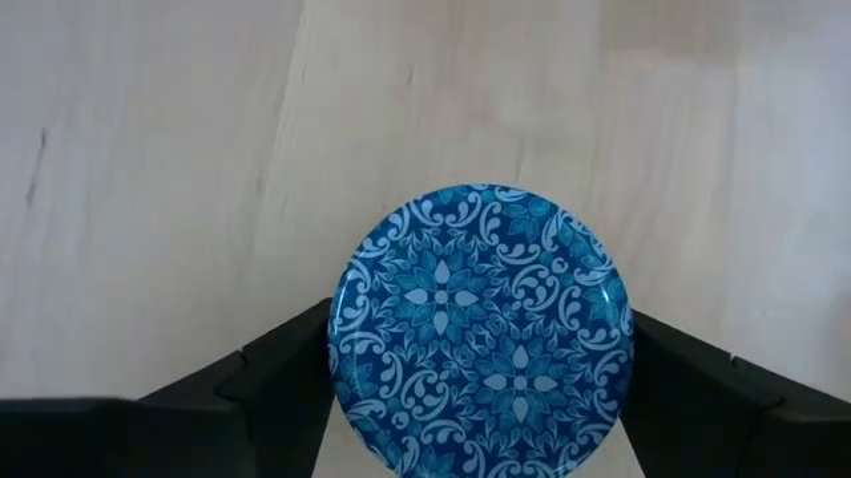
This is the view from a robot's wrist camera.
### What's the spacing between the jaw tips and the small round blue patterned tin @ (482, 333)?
~2.3 centimetres.

